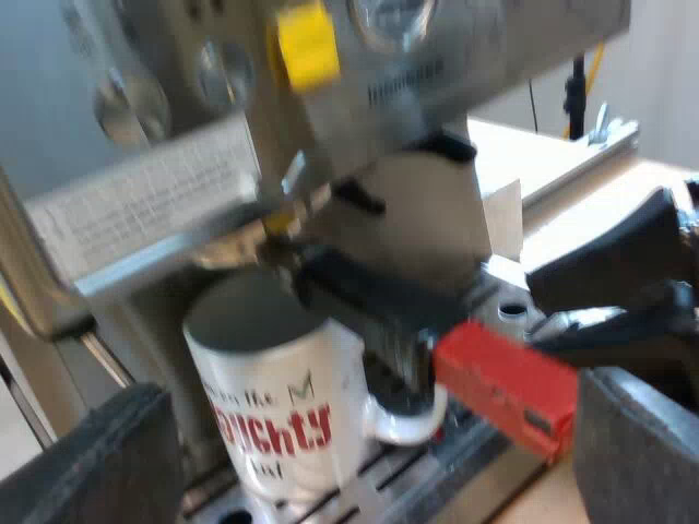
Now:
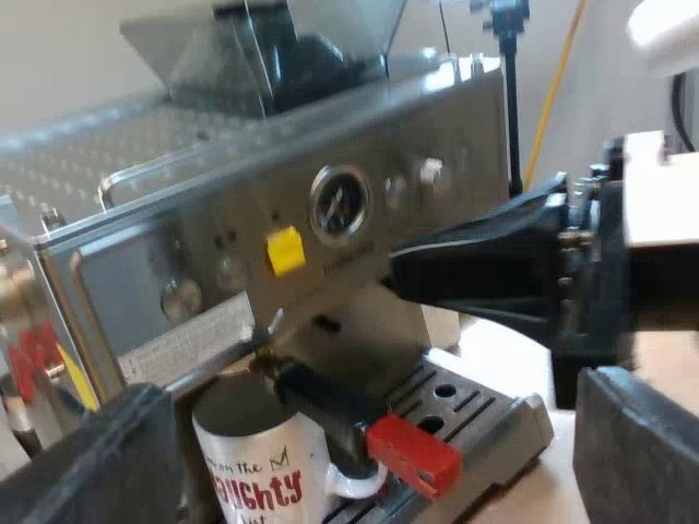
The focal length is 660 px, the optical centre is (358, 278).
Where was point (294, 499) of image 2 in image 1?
[320, 442]
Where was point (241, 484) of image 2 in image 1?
[251, 420]
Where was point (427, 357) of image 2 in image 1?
[487, 266]
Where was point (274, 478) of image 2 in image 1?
[294, 414]
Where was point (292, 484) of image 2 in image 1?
[318, 422]
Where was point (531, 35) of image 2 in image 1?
out of view
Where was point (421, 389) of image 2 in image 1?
[482, 305]
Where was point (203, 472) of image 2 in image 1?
[204, 402]
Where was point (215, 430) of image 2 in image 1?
[214, 346]
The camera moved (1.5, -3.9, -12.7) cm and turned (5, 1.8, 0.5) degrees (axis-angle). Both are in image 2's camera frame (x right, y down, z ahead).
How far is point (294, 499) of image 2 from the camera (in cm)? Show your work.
In image 1: (320, 442)
Lens distortion: small
Corrected for the turn = (320, 442) rotated by (-5, -1.8, -0.5) degrees = (300, 506)
Shift in y = 506 − 499 = 7 px, too small to triangulate
Depth ≈ 43.4 cm
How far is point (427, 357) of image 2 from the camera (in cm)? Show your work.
In image 1: (487, 266)
Lens distortion: small
Corrected for the turn = (487, 266) rotated by (-5, -1.8, -0.5) degrees = (466, 323)
Shift in x = 466 − 427 = 39 px
Pixels from centre = 466 − 358 = 108 px
Depth = (focal length × move right − pixels from centre × move ahead) ÷ shift = (660 × 1.5 − 108 × (-12.7)) ÷ 39 = (990 − (-1371.6)) ÷ 39 = 2361.6 ÷ 39 = 60.6 cm
